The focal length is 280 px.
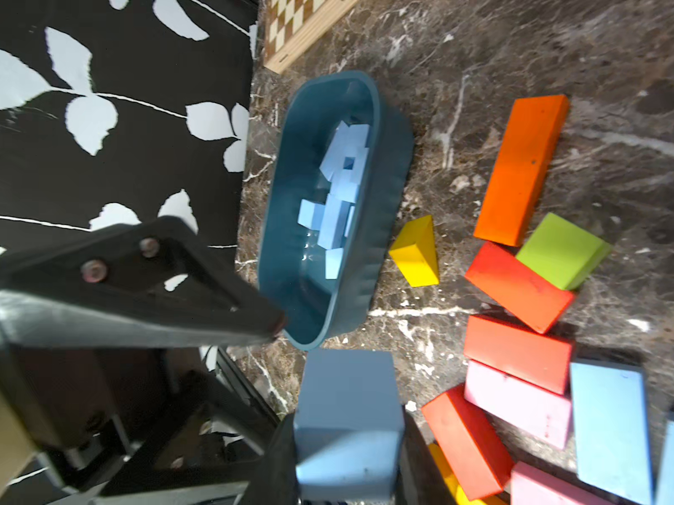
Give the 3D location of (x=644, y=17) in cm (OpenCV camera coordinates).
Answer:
(17.0, -12.1, 15.4)

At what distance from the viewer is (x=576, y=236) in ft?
0.485

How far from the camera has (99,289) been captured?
0.093 metres

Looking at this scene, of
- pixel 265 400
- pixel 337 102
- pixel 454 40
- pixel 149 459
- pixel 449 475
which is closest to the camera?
pixel 149 459

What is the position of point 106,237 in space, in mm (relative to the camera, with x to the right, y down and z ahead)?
(-88, -5, 111)

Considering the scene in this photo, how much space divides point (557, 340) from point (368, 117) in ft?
0.846

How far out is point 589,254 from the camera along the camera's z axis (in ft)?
0.470

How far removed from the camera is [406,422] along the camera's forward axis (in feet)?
0.268

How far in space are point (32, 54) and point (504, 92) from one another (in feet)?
2.178

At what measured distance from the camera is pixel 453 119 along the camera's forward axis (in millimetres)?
240

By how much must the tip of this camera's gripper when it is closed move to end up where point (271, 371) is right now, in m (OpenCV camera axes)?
(-0.110, 0.131, 0.372)

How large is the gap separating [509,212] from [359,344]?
0.646ft

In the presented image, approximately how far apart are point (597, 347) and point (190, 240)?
0.227 metres

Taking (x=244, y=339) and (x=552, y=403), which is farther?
(x=552, y=403)

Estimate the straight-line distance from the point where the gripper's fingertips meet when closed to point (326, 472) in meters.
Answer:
0.016

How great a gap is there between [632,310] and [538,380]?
61 millimetres

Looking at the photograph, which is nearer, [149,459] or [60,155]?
[149,459]

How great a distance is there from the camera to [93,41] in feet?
1.618

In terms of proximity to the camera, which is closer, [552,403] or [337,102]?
[552,403]

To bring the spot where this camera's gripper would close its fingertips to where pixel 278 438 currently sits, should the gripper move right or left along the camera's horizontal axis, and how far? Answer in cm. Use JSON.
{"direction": "left", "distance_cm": 1.9}

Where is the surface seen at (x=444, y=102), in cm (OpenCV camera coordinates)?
(9.4, -12.2, 24.8)

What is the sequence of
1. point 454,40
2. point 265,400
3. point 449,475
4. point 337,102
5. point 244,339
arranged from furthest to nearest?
point 265,400, point 337,102, point 454,40, point 449,475, point 244,339

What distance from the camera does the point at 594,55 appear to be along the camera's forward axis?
17.0cm

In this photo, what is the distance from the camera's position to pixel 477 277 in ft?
0.660

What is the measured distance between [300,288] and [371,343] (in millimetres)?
133

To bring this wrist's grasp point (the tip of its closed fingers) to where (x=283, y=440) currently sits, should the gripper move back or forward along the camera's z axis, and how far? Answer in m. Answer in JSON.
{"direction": "back", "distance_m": 0.018}

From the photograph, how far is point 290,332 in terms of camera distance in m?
0.306
